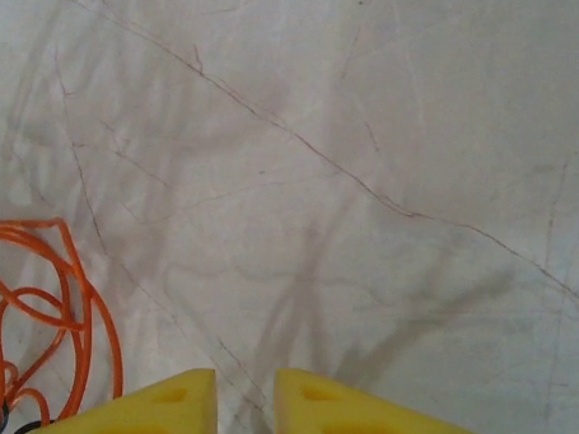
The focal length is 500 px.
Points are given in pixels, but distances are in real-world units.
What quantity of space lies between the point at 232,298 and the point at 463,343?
0.05 metres

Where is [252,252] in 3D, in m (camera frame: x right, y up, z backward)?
(-0.009, -0.008, -0.114)

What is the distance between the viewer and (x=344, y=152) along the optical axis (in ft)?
0.36

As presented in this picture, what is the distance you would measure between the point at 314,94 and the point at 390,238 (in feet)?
0.12

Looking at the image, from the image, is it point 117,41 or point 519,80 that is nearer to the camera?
point 519,80

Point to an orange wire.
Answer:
(84, 294)

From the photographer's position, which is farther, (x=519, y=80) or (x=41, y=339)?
(x=41, y=339)

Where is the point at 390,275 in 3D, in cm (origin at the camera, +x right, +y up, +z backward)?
(2.1, -1.2, -10.8)

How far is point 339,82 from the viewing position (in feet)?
0.37

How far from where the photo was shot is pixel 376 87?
0.363 ft

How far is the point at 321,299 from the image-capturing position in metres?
0.11

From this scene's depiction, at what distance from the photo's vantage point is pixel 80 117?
0.13 metres

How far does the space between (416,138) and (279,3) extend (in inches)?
1.78

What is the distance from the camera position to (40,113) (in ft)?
0.42

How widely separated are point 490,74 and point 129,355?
0.10 m

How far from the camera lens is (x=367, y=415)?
73 millimetres

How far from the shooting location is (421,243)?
0.11m
